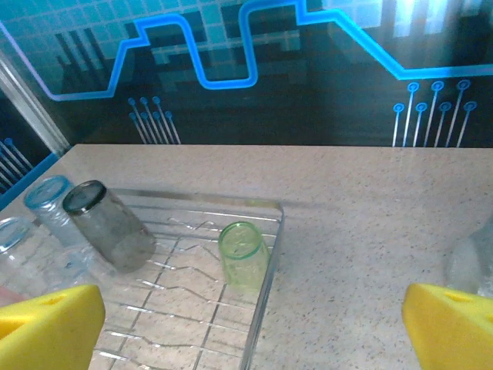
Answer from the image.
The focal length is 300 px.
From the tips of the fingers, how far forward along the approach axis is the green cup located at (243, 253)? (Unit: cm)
22.3

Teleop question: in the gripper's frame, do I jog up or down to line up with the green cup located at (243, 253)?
down

